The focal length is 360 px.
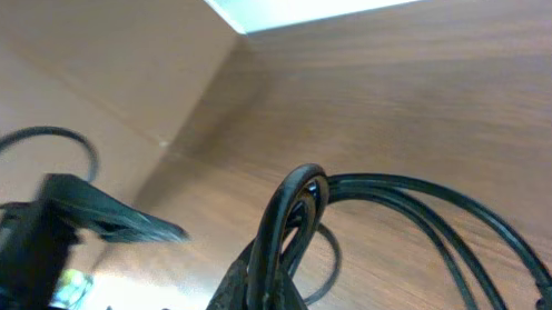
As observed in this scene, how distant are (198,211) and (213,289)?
0.636ft

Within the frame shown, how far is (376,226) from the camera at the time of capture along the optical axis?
0.482 metres

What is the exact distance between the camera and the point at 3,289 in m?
0.180

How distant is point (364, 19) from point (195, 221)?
21.53 inches

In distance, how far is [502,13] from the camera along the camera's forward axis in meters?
0.531

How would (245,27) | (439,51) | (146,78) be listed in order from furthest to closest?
(245,27)
(146,78)
(439,51)

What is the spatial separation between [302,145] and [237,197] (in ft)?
0.537

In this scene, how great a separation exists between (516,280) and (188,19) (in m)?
0.954

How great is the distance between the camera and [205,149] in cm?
88.5

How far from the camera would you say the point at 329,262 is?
498 mm

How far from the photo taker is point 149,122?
3.223 feet

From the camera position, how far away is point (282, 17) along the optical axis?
3.021 ft

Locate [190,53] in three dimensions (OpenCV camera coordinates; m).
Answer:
(-0.246, -0.292, 1.026)

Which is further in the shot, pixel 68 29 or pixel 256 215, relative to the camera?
pixel 68 29

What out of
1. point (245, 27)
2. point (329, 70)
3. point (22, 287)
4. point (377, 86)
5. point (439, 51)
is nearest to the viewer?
point (22, 287)

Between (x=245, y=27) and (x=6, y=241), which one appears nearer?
(x=6, y=241)

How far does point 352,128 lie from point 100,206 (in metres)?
0.463

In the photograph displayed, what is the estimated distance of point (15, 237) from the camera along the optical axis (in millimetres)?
193

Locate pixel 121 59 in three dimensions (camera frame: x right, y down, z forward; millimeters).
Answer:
(-401, -248, 916)

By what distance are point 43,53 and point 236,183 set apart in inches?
21.81

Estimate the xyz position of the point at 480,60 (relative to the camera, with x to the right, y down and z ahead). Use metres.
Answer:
(0.287, -0.134, 0.514)

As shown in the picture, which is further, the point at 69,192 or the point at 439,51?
the point at 439,51

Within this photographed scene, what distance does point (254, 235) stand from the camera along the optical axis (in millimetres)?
618
